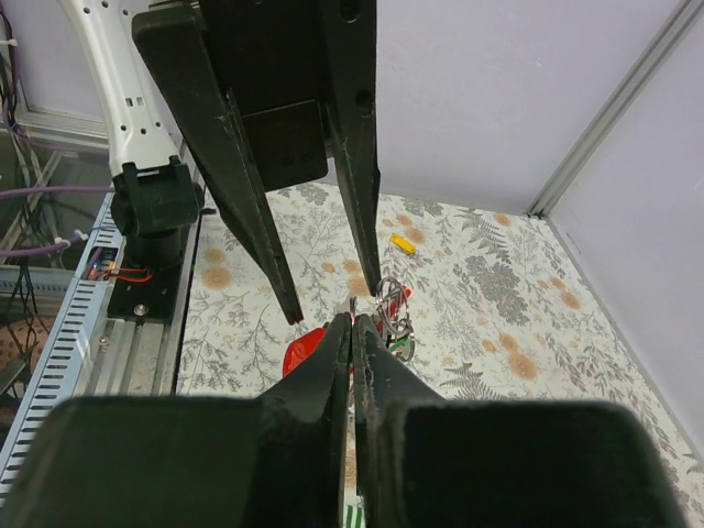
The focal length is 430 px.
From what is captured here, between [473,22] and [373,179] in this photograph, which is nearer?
[373,179]

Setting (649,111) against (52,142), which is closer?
(52,142)

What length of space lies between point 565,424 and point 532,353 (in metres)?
0.677

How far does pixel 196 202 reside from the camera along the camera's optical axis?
47.7 centimetres

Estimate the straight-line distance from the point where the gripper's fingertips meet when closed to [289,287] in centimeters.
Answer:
4.1

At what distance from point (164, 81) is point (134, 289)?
0.427 metres

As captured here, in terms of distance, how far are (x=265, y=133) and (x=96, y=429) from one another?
17.2 centimetres

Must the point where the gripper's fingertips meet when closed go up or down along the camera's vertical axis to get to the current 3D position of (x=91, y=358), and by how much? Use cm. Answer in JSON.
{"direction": "down", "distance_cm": 7.5}

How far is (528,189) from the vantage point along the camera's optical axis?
3.154ft

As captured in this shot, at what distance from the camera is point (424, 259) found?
28.56 inches

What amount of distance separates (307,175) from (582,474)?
203 mm

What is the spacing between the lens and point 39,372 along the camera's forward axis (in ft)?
1.393

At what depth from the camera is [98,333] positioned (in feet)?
1.539

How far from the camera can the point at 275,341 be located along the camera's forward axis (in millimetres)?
532

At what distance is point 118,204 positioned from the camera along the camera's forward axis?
1.484 ft

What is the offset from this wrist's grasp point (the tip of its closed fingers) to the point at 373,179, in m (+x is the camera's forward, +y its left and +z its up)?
(0.035, -0.008, 0.057)

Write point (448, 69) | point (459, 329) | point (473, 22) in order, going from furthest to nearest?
point (448, 69) → point (473, 22) → point (459, 329)

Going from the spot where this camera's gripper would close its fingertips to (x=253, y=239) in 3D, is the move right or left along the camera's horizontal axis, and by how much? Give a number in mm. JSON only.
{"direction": "left", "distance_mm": 41}

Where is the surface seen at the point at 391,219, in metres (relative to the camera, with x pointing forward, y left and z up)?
(0.775, -0.063, 0.089)

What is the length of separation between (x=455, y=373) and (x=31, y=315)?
0.672 meters

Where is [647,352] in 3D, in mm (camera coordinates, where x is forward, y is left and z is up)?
(726, -497, -143)

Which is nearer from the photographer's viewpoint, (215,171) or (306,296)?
(215,171)

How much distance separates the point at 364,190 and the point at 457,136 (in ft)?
2.383

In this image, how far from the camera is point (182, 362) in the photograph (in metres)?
0.477

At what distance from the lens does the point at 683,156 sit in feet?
2.286

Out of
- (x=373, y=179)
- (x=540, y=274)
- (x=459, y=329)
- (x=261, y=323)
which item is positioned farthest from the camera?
(x=540, y=274)

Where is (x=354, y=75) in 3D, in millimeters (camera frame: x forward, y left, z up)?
(161, 0, 73)
